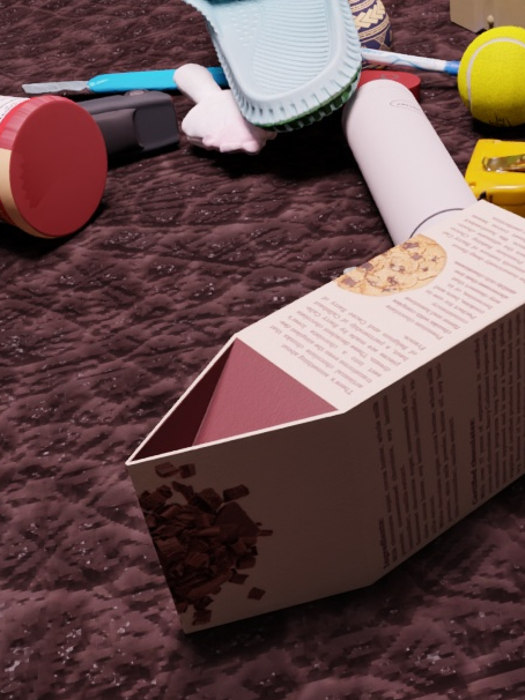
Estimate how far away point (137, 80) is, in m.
0.83
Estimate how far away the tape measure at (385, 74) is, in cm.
77.1
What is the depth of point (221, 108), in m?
0.73
